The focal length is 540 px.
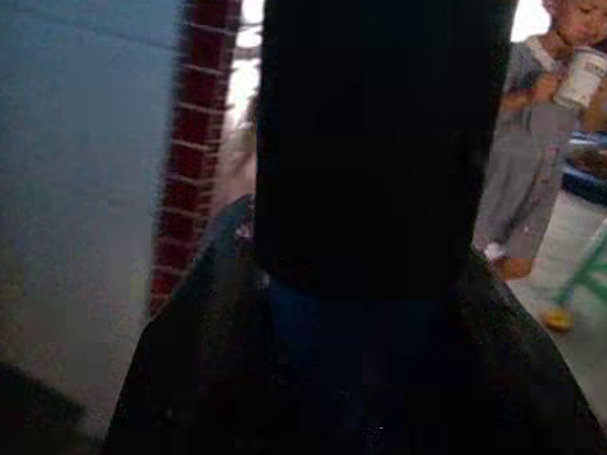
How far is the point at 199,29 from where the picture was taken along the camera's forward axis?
585 mm

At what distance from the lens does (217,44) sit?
58.3cm

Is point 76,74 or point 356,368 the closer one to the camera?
point 356,368

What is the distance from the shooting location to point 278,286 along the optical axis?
0.06 meters

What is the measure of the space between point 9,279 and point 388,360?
92.3cm

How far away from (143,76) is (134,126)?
69mm

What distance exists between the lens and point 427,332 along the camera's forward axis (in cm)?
6.7

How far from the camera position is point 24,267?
2.737 feet

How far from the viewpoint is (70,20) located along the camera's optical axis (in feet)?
2.06

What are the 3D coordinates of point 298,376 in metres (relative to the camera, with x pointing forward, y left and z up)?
(0.067, 0.001, -0.018)

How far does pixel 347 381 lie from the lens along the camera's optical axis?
0.07 metres

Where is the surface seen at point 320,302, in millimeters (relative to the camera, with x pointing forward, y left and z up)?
(63, -2, -8)

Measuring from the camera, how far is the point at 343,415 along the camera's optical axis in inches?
2.72

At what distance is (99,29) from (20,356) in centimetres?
59.6

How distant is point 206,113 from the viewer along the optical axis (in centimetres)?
62.1

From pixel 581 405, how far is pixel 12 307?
965mm

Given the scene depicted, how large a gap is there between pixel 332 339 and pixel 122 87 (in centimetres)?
66.3

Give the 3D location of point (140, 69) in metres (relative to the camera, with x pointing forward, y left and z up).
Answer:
(0.640, 0.200, 0.194)
